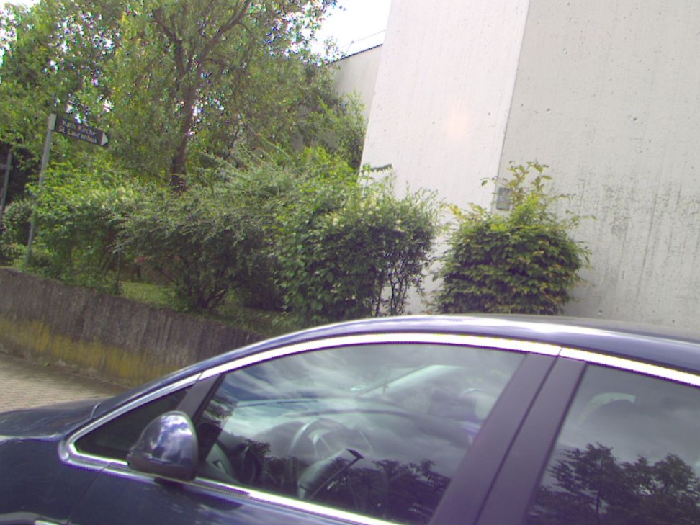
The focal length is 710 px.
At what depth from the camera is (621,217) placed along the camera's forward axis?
6342mm

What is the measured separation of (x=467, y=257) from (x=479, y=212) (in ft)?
1.93

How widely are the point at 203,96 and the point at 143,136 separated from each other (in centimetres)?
121

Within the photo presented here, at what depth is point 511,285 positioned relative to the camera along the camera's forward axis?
5692 mm

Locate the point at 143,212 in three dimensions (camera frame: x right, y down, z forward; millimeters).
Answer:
(-2377, -560, 8686)

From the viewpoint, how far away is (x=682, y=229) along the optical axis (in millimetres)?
6064

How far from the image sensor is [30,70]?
16870 millimetres

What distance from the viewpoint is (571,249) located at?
5708 mm

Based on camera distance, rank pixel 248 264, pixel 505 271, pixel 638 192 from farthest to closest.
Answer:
pixel 248 264 > pixel 638 192 > pixel 505 271

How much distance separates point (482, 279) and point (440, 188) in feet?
7.46

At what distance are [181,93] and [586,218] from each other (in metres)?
9.36

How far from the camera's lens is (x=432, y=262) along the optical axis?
719 cm

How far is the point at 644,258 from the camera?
6.19 m

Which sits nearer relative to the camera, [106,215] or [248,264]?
[248,264]

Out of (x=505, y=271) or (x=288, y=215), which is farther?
(x=288, y=215)

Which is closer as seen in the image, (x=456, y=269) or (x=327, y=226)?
(x=456, y=269)

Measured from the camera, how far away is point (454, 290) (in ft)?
19.7

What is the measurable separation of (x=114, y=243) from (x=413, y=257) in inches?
160

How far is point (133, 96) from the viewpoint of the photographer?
475 inches

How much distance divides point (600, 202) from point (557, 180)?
0.47m

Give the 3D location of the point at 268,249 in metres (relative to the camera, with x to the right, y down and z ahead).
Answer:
(-0.79, -0.12, 7.31)

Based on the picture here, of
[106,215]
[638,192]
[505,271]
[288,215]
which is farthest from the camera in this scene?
[106,215]

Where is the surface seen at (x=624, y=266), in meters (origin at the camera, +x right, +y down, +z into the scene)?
(2.52, 0.03, 6.29)
